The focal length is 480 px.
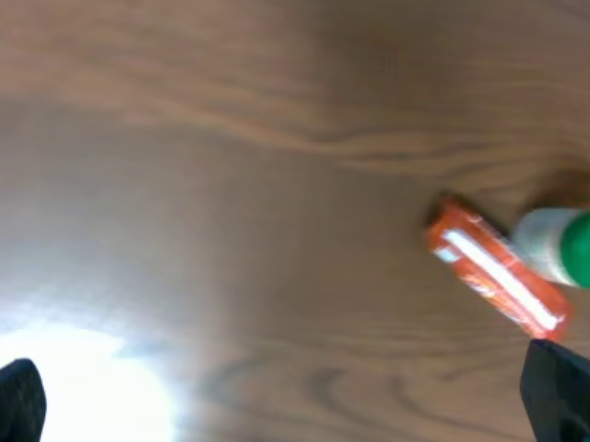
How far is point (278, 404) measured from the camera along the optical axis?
1.397ft

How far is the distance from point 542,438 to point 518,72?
44.7 cm

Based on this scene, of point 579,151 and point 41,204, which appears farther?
point 579,151

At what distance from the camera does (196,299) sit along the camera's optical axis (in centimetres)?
40.3

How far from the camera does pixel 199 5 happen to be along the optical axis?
0.387 metres

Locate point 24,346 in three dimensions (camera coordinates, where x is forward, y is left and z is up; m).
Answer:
(0.373, 0.220, -0.101)

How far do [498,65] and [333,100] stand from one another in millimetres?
167

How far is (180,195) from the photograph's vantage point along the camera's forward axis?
394mm

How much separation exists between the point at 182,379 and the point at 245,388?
0.183ft

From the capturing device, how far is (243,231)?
0.408 meters

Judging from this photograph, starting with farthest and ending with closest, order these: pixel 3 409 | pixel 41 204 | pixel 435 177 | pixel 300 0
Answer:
pixel 435 177 > pixel 300 0 > pixel 41 204 > pixel 3 409

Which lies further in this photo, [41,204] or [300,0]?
[300,0]

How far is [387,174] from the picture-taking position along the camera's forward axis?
0.435 meters

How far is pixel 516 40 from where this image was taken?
0.457 m

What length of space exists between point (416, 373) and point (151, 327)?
0.249 m

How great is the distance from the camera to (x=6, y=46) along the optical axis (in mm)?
355

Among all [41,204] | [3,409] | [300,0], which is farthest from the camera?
[300,0]

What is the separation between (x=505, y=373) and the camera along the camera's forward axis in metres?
0.478

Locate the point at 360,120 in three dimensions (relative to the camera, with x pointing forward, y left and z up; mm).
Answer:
(426, -58, 89)

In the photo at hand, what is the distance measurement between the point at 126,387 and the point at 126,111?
0.753 feet

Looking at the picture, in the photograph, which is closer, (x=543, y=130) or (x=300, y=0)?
(x=300, y=0)

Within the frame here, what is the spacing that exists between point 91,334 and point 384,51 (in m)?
0.351

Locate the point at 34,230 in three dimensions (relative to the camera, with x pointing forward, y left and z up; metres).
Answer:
(0.369, 0.209, -0.008)
